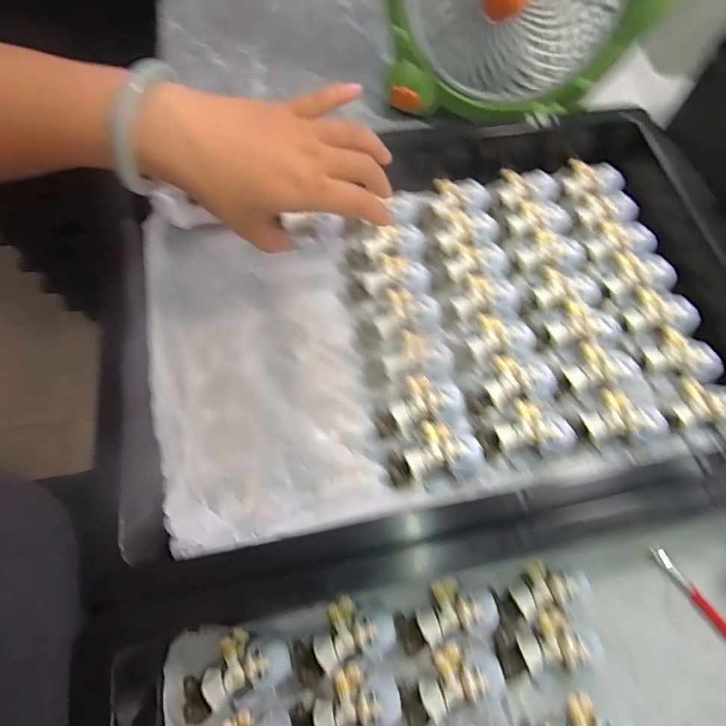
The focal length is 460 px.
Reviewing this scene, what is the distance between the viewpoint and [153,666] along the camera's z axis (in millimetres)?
274

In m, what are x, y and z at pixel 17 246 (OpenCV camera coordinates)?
(-0.708, -0.239, 0.982)

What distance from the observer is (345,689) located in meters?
0.269

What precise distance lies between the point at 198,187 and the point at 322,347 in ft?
0.464

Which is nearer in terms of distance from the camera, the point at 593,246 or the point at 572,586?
the point at 572,586

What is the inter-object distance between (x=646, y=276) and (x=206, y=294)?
0.349m

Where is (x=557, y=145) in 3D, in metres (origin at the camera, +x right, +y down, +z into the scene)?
(0.177, -0.195, 0.414)

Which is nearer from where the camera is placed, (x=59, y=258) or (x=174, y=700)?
(x=174, y=700)

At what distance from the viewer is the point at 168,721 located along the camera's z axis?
255 millimetres

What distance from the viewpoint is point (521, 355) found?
34.3 centimetres

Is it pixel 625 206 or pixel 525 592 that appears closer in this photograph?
pixel 525 592

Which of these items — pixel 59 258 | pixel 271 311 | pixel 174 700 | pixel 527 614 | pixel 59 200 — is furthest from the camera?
pixel 59 258

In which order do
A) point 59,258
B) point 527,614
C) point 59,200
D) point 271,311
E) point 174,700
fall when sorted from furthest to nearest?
point 59,258 > point 59,200 > point 271,311 > point 527,614 > point 174,700

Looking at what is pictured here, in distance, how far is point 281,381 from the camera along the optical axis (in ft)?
1.147

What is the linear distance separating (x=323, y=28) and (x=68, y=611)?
0.667 meters

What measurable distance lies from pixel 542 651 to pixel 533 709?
39mm

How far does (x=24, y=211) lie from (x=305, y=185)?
2.965 ft

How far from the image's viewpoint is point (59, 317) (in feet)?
3.814

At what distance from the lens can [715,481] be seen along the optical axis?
0.302m

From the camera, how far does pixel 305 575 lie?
0.303 m

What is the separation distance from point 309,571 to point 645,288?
33.1 centimetres

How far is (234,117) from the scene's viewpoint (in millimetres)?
256

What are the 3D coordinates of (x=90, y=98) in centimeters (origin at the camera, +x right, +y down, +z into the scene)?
(-14.4, -14.0, 25.4)
